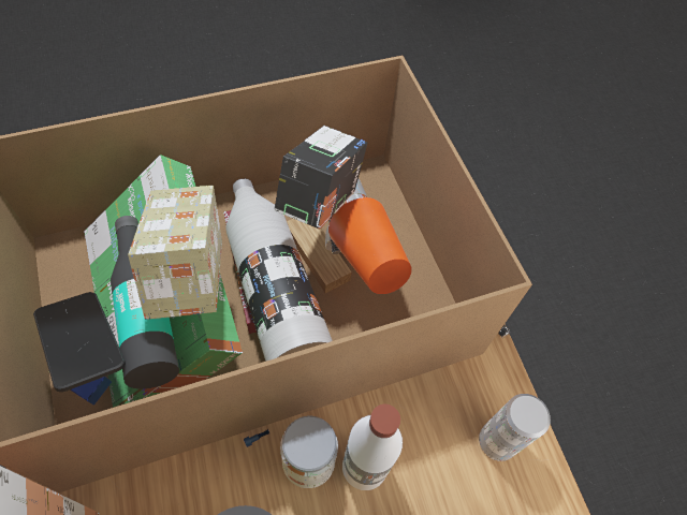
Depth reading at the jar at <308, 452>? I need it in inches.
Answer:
27.3
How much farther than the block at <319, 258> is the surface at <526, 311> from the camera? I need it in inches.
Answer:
29.8
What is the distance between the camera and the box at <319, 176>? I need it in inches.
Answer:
28.1
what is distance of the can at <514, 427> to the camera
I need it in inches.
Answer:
27.4
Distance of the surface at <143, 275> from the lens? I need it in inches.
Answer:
24.1
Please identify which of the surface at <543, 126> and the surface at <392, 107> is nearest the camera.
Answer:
surface at <392, 107>
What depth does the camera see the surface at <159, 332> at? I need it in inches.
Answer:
26.7
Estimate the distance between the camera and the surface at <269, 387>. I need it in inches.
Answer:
27.1
